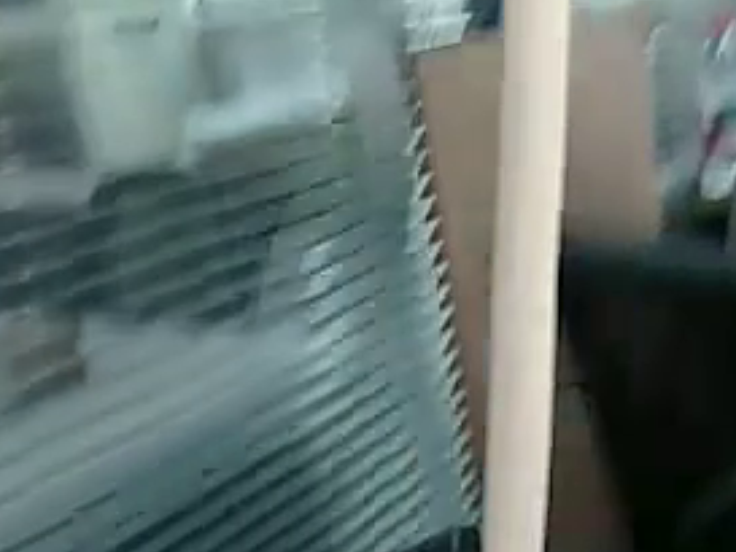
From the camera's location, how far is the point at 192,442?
38.10 inches

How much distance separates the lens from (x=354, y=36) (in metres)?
1.077

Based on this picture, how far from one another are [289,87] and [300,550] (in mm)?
388

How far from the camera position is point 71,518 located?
89.0 cm

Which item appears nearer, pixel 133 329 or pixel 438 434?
pixel 133 329

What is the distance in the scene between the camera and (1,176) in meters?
0.854

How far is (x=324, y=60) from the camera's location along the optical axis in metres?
1.059

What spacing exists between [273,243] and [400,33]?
22.9 centimetres

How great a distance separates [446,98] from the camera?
1.111 metres

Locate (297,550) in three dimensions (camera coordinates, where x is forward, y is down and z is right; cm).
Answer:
(104.7, 23.5, -6.0)

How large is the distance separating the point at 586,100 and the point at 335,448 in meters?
0.469

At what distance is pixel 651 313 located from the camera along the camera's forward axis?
2.386 ft

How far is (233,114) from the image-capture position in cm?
99.8

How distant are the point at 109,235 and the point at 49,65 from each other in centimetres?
12.0

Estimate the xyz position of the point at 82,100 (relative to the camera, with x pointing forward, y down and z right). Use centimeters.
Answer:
(89.6, -11.8, -19.2)

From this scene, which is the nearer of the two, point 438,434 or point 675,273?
point 675,273

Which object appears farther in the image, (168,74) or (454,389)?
(454,389)

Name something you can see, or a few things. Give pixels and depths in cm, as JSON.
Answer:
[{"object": "upright wooden chopstick", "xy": [529, 276], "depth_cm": 13.0}]
